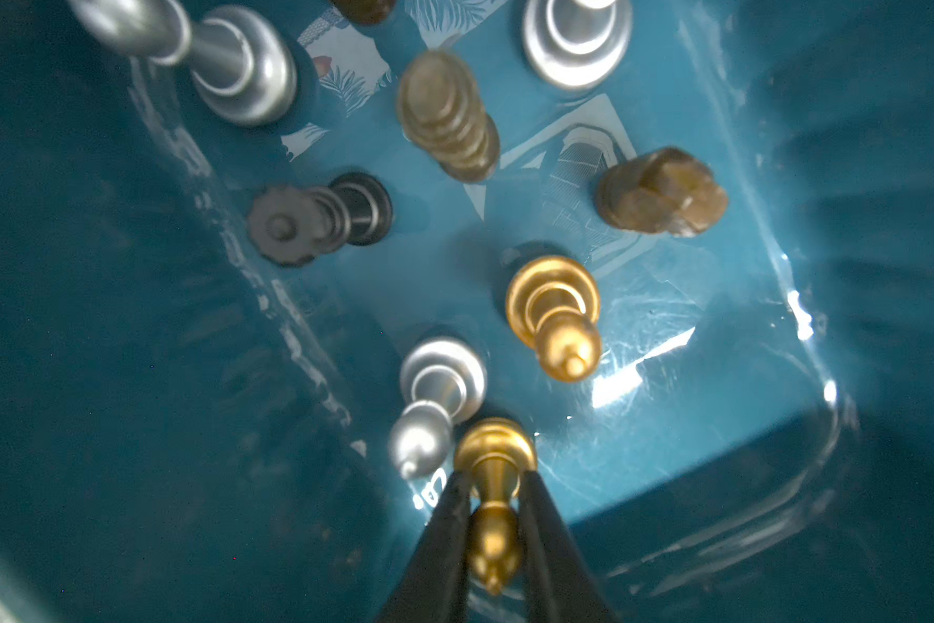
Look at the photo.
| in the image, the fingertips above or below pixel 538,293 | below |
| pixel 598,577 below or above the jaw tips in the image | below |
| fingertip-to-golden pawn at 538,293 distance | 0.05 meters |
